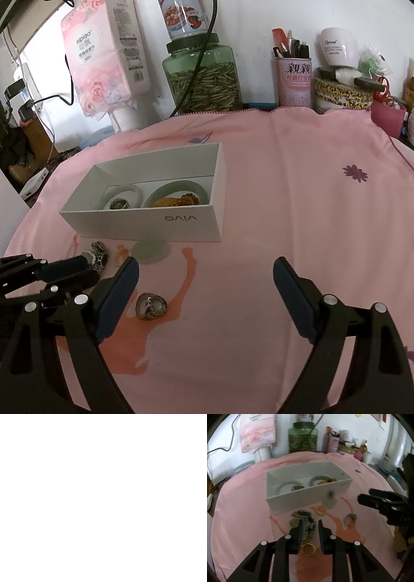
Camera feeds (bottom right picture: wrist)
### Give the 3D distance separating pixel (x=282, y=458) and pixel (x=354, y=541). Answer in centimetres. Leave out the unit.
28

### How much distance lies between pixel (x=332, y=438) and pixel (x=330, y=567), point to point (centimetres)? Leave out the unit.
44

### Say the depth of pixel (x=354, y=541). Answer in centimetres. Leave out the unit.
6

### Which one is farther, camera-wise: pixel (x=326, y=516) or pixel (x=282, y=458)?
pixel (x=282, y=458)

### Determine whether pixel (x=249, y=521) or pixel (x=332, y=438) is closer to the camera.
pixel (x=249, y=521)

